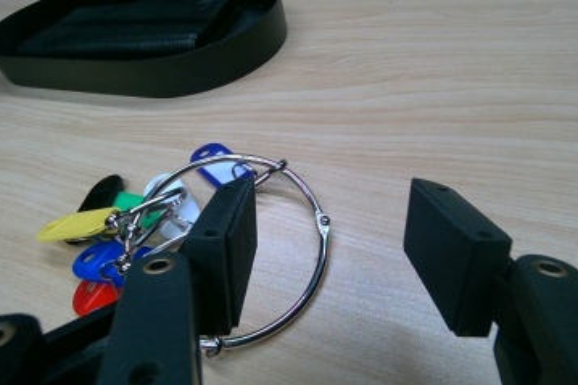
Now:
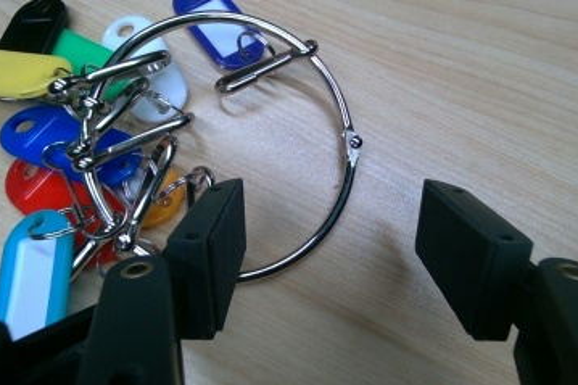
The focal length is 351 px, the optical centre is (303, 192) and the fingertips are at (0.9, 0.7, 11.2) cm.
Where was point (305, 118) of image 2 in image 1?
[288, 214]
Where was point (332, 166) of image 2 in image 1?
[312, 244]
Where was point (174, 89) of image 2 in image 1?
[191, 213]
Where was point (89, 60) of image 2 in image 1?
[133, 204]
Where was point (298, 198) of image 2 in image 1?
[286, 273]
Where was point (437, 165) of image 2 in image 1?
[397, 226]
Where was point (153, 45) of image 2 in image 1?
[175, 185]
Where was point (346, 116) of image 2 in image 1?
[316, 205]
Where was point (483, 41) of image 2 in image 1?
[418, 133]
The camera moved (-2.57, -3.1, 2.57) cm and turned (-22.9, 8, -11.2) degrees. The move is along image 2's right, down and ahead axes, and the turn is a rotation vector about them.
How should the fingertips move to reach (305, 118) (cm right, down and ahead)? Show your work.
Same point in image 1: (288, 214)
Lens distortion: small
Without the rotation = (288, 214) rotated by (22.9, -8, 11.2) degrees = (246, 60)
Parallax in x = 246 − 305 = -59 px
Pixels from centre = 246 − 303 = -57 px
Depth = (focal length × move right − pixels from centre × move ahead) / parallax = (351 × (-2.57) − (-57) × 2.57) / (-59) = (-902.07 − (-146.49)) / (-59) = -755.58 / (-59) = 12.8 cm
Right of the camera = (x − centre x) × depth / focal length = (305 − 303) × 12.8 / 351 = 0.1 cm
Down from the camera = (y − centre y) × depth / focal length = (118 − 192) × 12.8 / 351 = -2.7 cm
From the fingertips = (right, down, depth) − fingertips = (0.1, -2.7, 12.8) − (0.9, 0.7, 11.2) = (-0.8, -3.4, 1.6) cm
Is that point where the fingertips would close? no
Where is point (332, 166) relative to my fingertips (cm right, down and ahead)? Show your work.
Same point in image 1: (312, 244)
Lens distortion: small
Without the rotation = (312, 244) rotated by (22.9, -8, 11.2) degrees = (266, 98)
Parallax in y = 98 − 166 = -68 px
Pixels from centre = 98 − 192 = -94 px
Depth = (focal length × move down − pixels from centre × move ahead) / parallax = (351 × (-3.1) − (-94) × 2.57) / (-68) = (-1088.1 − (-241.58)) / (-68) = -846.52 / (-68) = 12.4 cm
Right of the camera = (x − centre x) × depth / focal length = (332 − 303) × 12.4 / 351 = 1.0 cm
Down from the camera = (y − centre y) × depth / focal length = (166 − 192) × 12.4 / 351 = -0.9 cm
From the fingertips = (right, down, depth) − fingertips = (1.0, -0.9, 12.4) − (0.9, 0.7, 11.2) = (0.1, -1.6, 1.2) cm
Is that point where the fingertips would close? no
